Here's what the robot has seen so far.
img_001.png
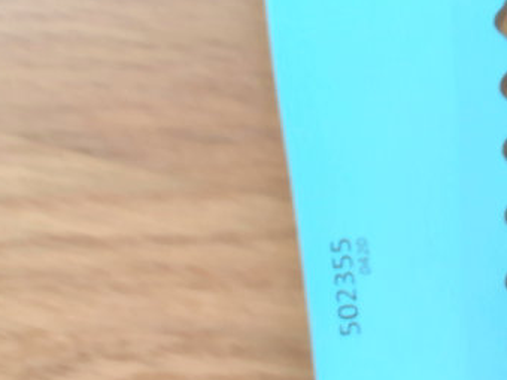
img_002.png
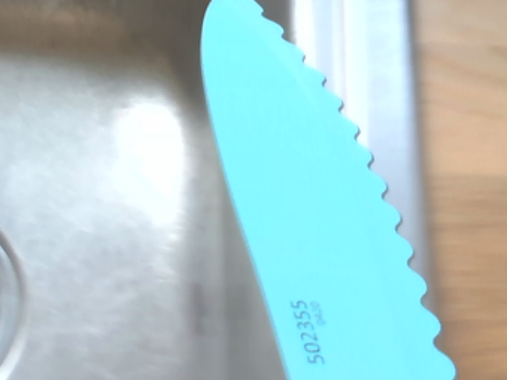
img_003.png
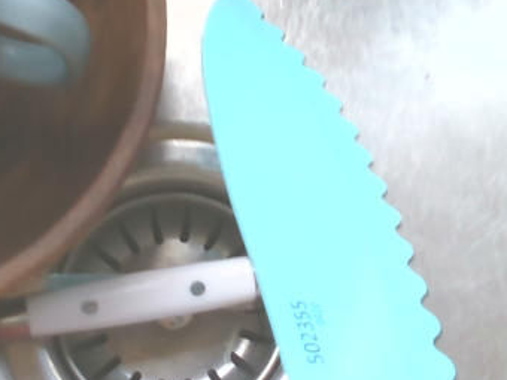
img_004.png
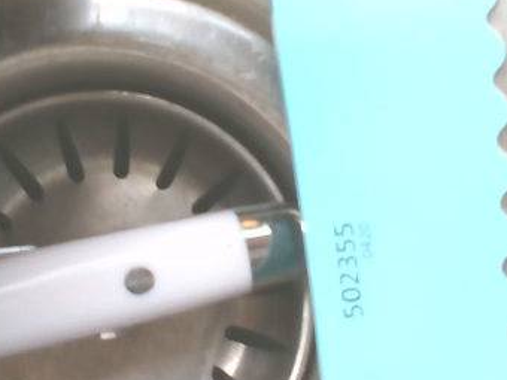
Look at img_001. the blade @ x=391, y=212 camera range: 134mm
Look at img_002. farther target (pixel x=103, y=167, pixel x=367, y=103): Pixel x=103, y=167
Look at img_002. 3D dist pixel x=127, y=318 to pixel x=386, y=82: 227mm
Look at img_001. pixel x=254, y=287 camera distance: 141mm
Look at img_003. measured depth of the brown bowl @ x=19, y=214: 269mm
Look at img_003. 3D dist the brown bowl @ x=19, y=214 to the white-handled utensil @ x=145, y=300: 46mm
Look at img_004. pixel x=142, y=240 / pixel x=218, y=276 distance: 14mm
